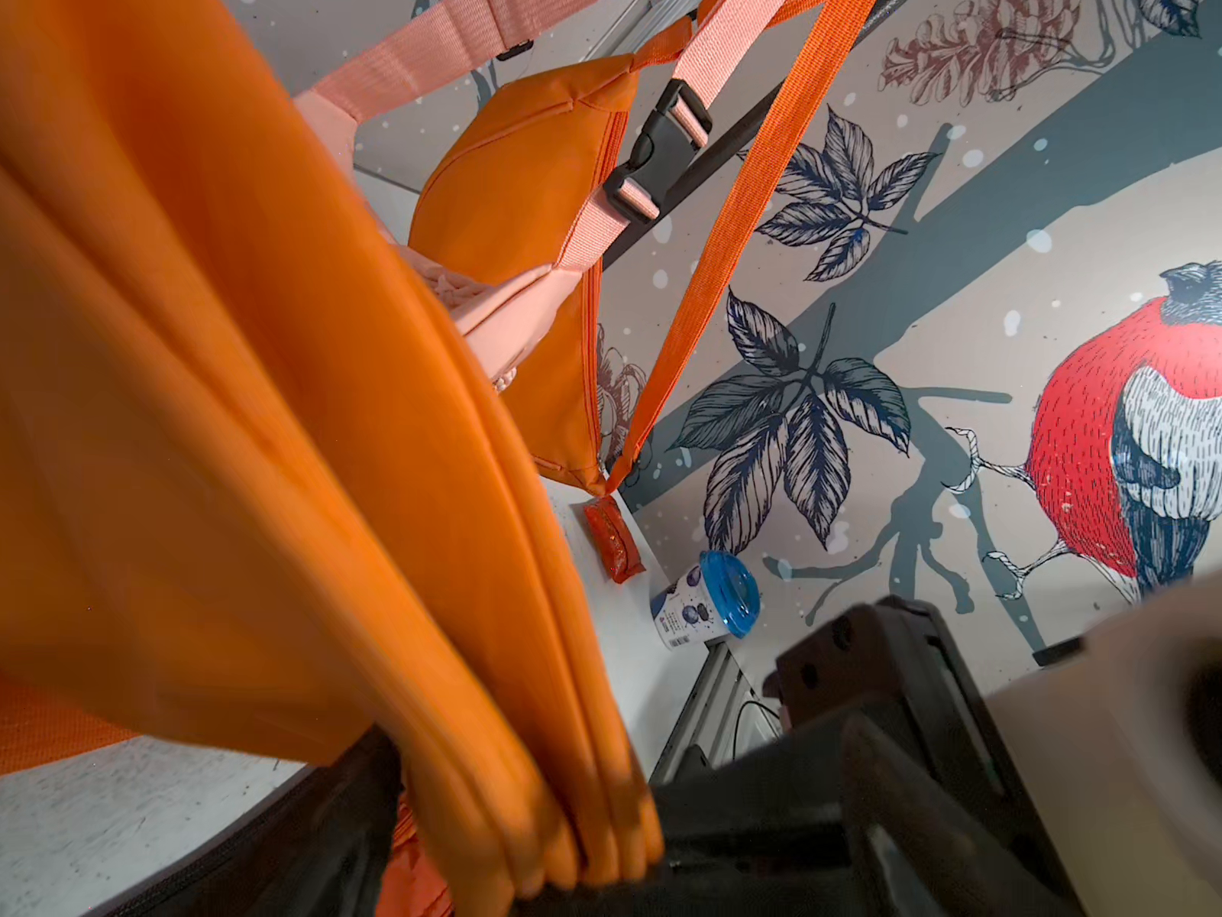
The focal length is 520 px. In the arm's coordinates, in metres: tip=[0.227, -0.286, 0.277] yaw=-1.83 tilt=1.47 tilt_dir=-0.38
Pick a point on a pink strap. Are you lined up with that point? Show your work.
Pink strap: at (460, 33)
Spot straight below the gripper: below the image
Offset right in the image ≈ -0.143 m
Offset up in the image ≈ 0.355 m
Image right, in the arm's axes = (cos(yaw), sin(yaw)) = (cos(-1.83), sin(-1.83)) = (-0.256, -0.967)
Image up, in the arm's axes = (-sin(yaw), cos(yaw)) = (0.967, -0.256)
Move = offset right × image right + offset up × image up = -0.143 × (-0.256, -0.967) + 0.355 × (0.967, -0.256) = (0.380, 0.047) m
Target = tip + move = (0.227, -0.286) + (0.380, 0.047) = (0.607, -0.239) m
Distance to move = √(0.380² + 0.047²) = 0.383 m
Lined up (within 0.02 m)? 0.383 ≥ 0.02, so no
